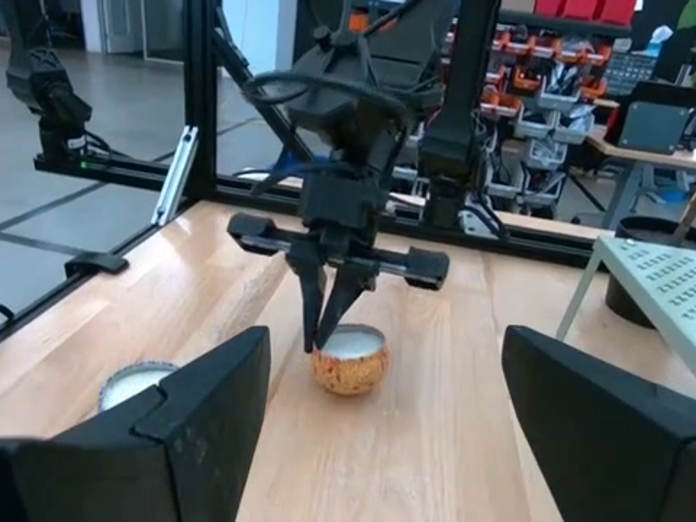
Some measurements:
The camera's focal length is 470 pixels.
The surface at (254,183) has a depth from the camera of 74.2 centimetres.
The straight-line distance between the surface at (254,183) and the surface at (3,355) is 44.6 centimetres.
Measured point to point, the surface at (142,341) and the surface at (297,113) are 23.5 centimetres apart.
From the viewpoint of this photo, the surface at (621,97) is 204.2 centimetres away.
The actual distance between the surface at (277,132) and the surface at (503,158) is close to 189.4 centimetres.
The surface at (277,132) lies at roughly 64.0 centimetres from the camera.
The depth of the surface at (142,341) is 40.1 centimetres.
